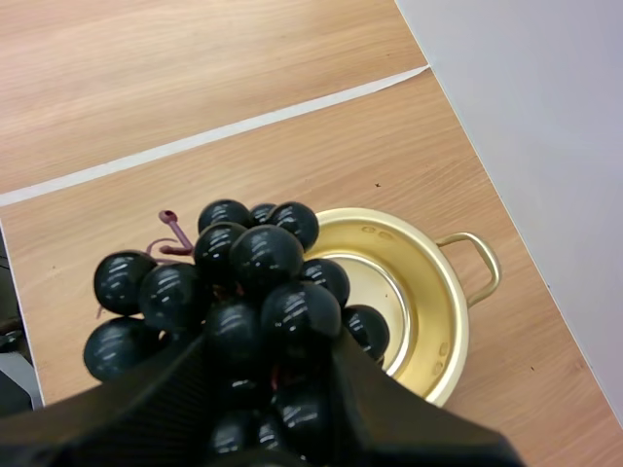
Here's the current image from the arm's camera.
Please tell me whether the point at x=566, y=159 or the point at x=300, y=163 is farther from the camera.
The point at x=300, y=163 is farther.

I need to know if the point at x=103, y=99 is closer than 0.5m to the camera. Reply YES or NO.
YES

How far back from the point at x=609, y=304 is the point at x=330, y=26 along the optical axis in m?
0.112m, approximately.

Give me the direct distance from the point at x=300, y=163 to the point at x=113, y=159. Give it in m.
The distance is about 0.177m.

